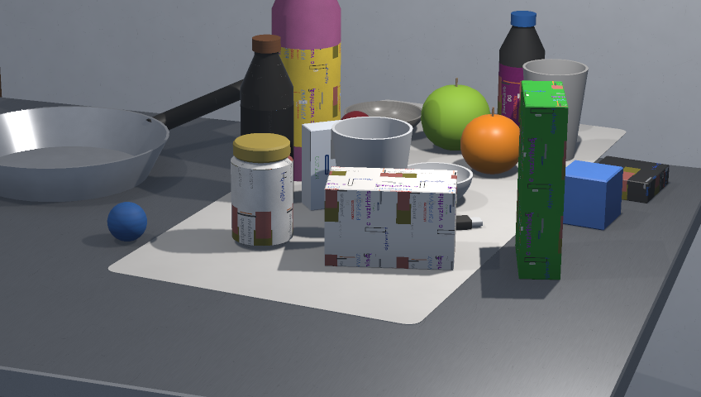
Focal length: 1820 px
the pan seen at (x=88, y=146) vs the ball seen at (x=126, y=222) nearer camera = The ball.
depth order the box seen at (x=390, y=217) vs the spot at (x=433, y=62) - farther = The spot at (x=433, y=62).
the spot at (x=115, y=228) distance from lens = 1.81 m.
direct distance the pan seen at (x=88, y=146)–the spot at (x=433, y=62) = 0.59 m.
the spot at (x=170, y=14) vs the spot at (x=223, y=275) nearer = The spot at (x=223, y=275).
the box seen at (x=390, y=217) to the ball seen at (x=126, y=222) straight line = 0.27 m.
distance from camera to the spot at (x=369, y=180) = 1.76 m.
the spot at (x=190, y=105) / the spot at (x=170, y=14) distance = 0.54 m.
